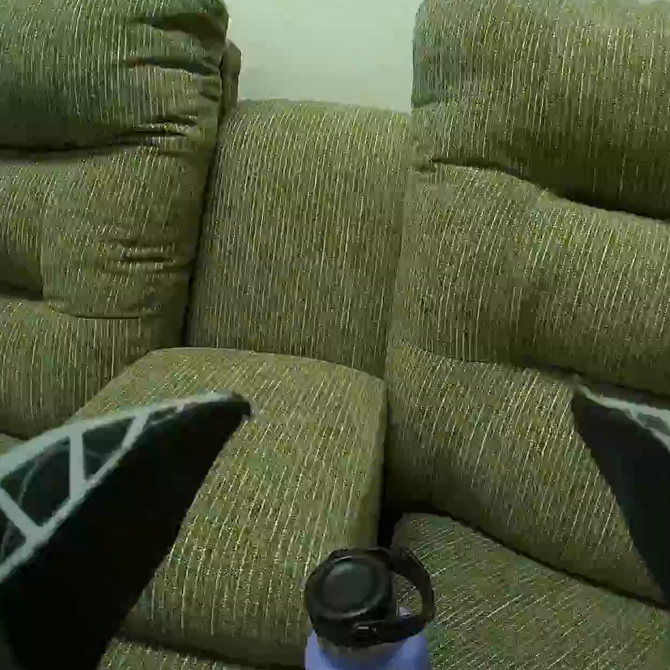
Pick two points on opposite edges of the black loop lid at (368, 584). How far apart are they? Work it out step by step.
Physical span ≈ 4.9 cm
Opposite edges: (366, 549), (372, 645)
Span in the image = √((372 − 366)² + (645 − 549)²) = 96 px
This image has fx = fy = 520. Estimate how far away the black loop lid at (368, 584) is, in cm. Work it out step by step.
Depth = focal length × physical span ÷ span in the image = 520 × 4.9 ÷ 96 = 26.5 cm
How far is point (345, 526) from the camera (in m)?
0.410
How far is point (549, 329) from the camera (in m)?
0.576
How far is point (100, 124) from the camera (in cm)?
63.2
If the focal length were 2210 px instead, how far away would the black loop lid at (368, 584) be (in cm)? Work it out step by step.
Depth = focal length × physical span ÷ span in the image = 2210 × 4.9 ÷ 96 = 112.8 cm
